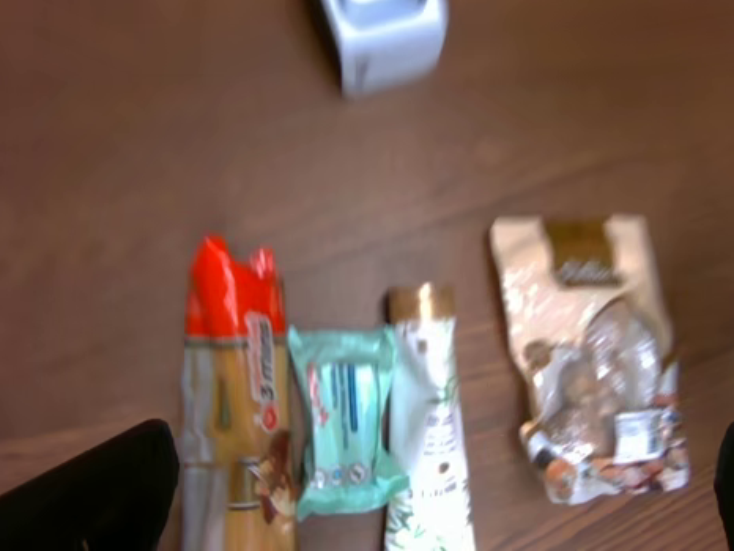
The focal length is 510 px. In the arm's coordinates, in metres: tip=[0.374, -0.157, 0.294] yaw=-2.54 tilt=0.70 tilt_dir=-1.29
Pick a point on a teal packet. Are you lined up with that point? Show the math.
Teal packet: pixel (344, 359)
Spot straight below the gripper: (337, 392)
Error right in the image ≈ 0.004 m
Error up in the image ≈ 0.023 m
Image right, in the arm's axes = (cos(yaw), sin(yaw)) = (cos(-2.54), sin(-2.54)) = (-0.824, -0.566)
Image up, in the arm's axes = (-sin(yaw), cos(yaw)) = (0.566, -0.824)
Move = error right * image right + error up * image up = 0.004 * (-0.824, -0.566) + 0.023 * (0.566, -0.824) = (0.010, -0.021) m
Target = tip + move = (0.374, -0.157) + (0.010, -0.021) = (0.384, -0.178) m
Distance to move = sqrt(0.010^2 + (-0.021)^2) = 0.023 m
Lined up (within 0.02 m)? 0.023 >= 0.02, so no
